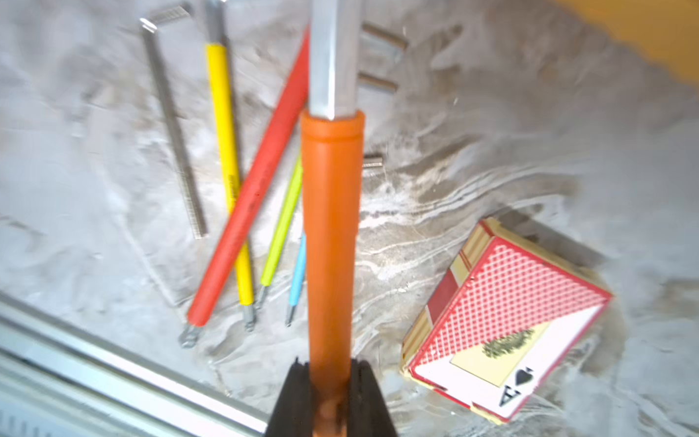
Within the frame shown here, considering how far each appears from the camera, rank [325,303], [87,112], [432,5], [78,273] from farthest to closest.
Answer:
[78,273] > [87,112] > [432,5] > [325,303]

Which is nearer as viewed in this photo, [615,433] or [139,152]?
[139,152]

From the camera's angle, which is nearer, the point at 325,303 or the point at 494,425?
the point at 325,303

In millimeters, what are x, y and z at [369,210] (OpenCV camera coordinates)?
(10, -5, 186)

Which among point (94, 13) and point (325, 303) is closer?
point (325, 303)

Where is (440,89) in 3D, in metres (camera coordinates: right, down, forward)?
(0.044, -0.059, 0.161)

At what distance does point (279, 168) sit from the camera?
18.0cm

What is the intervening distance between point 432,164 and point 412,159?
11 millimetres

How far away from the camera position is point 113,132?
180mm

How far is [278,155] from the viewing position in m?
0.162

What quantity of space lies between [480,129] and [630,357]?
155 millimetres

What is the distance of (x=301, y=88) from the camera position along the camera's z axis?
152 millimetres

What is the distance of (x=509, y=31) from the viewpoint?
0.493 feet

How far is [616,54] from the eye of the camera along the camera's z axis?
0.495 feet

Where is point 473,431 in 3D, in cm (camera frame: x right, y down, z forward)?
(8.1, 13.1, 23.5)

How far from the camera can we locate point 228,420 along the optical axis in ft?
0.828

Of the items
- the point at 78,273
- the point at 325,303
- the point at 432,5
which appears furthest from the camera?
the point at 78,273

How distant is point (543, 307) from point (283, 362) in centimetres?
15.9

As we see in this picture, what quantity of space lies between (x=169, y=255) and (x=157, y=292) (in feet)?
0.097

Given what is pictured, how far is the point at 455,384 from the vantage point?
0.196 meters

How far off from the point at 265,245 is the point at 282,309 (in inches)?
1.65

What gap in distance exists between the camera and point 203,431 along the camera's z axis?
0.257 m

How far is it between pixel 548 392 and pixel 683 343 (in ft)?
0.246
